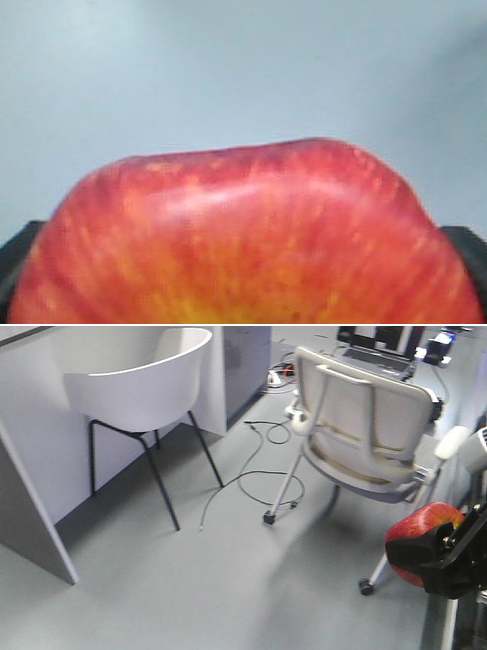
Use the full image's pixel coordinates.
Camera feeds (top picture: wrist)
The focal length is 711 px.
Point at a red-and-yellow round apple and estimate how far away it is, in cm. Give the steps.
Location: (245, 321)
Edge pixels: (13, 302), (476, 302)
Span in the image = 476 - 13 = 463 px
Physical span: about 6.1 cm
Depth = focal length * physical span / span in the image = 711 * 6.1 / 463 = 9.4 cm
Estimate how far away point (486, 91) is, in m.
1.220
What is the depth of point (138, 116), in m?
1.253
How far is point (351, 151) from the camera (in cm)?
10.7
